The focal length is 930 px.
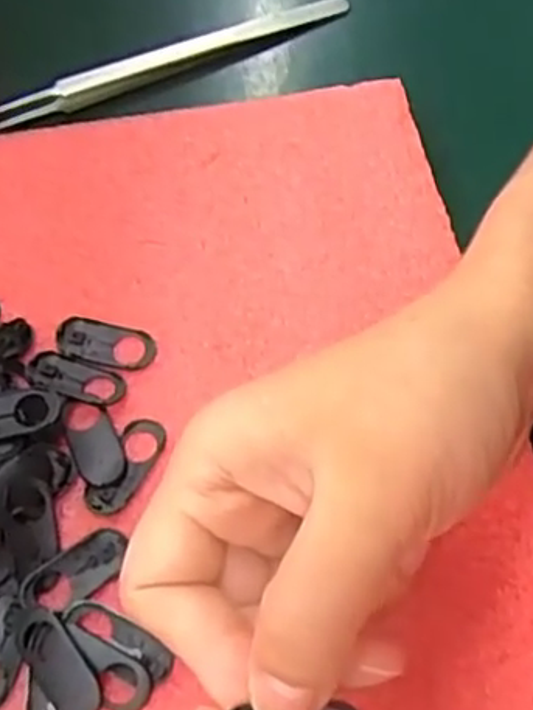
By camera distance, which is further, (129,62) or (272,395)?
(129,62)

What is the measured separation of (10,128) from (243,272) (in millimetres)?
112

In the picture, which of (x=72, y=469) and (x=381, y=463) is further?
(x=72, y=469)

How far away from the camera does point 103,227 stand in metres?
0.322

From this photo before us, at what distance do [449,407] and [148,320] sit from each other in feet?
0.432

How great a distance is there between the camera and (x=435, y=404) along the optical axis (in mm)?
199

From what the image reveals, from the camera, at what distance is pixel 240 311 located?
1.002ft

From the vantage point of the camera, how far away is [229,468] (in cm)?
21.2

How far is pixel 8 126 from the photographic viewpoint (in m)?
0.350

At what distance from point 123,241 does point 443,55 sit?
0.163m

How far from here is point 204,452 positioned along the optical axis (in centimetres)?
21.4

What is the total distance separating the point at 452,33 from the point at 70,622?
27.5 cm

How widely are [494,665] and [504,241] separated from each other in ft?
0.375

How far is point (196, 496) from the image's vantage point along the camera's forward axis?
0.701ft

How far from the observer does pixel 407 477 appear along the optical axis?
0.193 metres

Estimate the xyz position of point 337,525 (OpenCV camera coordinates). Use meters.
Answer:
(0.014, 0.034, 0.189)

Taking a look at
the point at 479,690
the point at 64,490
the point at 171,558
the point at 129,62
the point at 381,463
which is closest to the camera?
the point at 381,463

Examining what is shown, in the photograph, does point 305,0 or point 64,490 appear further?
point 305,0

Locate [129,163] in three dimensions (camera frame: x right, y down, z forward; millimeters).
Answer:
(-49, -69, 334)

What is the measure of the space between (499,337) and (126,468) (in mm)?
121

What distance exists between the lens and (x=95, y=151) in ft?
1.105

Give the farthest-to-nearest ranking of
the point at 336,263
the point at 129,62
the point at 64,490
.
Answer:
the point at 129,62 → the point at 336,263 → the point at 64,490

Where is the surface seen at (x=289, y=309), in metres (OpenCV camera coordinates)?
(0.008, -0.015, 0.305)
